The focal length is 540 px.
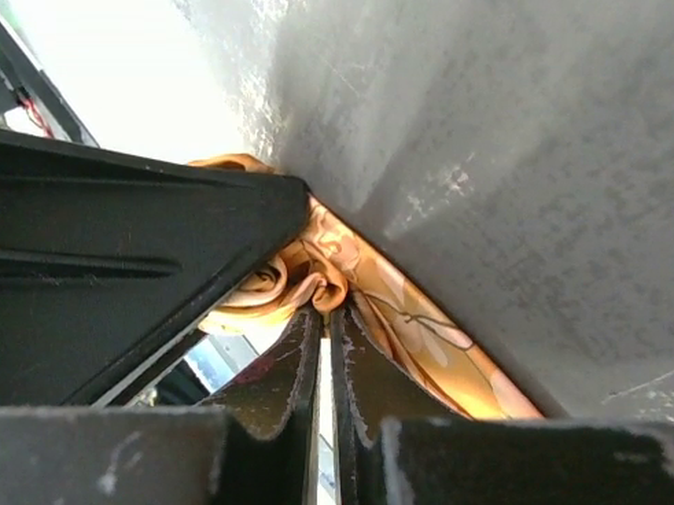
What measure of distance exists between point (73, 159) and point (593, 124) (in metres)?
0.10

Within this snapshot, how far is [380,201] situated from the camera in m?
0.11

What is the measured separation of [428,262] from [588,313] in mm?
34

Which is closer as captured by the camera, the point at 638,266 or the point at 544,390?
the point at 638,266

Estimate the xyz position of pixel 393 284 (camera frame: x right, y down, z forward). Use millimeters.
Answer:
(12, 7, 119)

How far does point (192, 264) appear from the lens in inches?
4.42

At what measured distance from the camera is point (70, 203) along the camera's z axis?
110mm

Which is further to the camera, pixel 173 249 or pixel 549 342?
pixel 173 249

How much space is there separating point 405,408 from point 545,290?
2.8 centimetres

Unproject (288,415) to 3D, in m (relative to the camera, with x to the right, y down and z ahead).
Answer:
(-0.006, 0.022, 0.073)

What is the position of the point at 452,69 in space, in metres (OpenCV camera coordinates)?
(0.016, -0.025, 0.071)

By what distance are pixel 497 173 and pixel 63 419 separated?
62 mm

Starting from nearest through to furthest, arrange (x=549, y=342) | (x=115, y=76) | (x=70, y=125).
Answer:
1. (x=549, y=342)
2. (x=115, y=76)
3. (x=70, y=125)

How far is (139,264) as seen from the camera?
0.11m

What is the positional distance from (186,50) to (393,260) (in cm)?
7.9

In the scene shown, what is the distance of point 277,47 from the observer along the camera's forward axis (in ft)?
0.34

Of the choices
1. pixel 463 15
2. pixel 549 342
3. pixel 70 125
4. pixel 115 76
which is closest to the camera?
pixel 463 15

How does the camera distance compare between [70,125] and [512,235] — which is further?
[70,125]

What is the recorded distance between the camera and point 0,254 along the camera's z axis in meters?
0.10

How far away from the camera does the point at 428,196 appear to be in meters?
0.09

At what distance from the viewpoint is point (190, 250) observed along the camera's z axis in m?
0.11

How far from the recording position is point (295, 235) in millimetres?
127

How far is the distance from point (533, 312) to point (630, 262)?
0.02 meters
